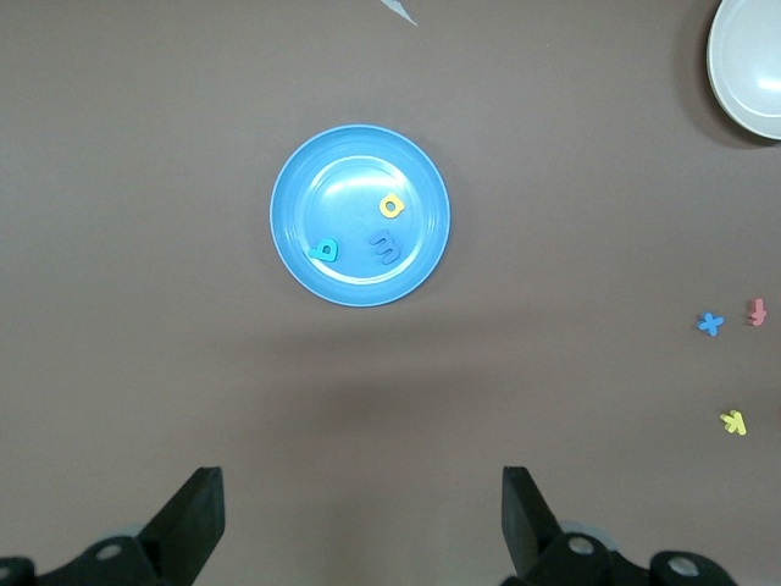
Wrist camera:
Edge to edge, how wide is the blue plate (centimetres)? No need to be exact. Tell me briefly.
Roughly 20 cm.
